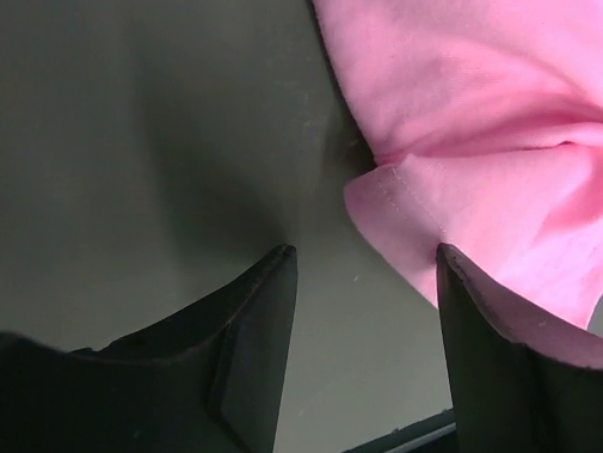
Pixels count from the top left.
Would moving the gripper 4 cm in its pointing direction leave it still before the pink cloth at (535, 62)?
Yes.
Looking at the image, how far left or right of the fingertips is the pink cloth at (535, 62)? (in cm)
Right: 5.7 cm.
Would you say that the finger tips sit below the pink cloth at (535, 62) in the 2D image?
Yes.
